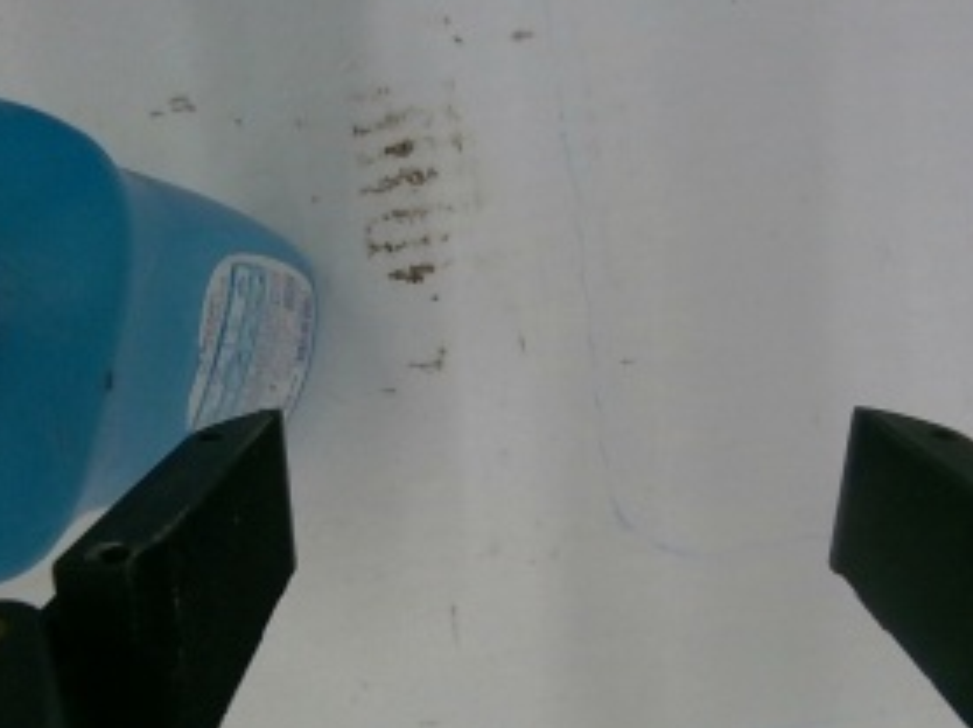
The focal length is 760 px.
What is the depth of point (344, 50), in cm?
27.2
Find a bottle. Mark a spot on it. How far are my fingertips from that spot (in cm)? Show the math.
Where the fingertips would meet: pixel (551, 470), depth: about 11.2 cm
Bottle: pixel (26, 313), depth: about 11.4 cm
Forward = object depth - fingertip depth = 11.4 - 11.2 = 0.2 cm
Right of the fingertips: about -7.9 cm
Down from the fingertips: about -2.4 cm
Distance = sqrt(forward^2 + right^2 + down^2) = sqrt(0.2^2 + (-7.9)^2 + (-2.4)^2) = 8.3 cm
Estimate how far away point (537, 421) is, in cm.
28.0
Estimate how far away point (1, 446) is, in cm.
11.5
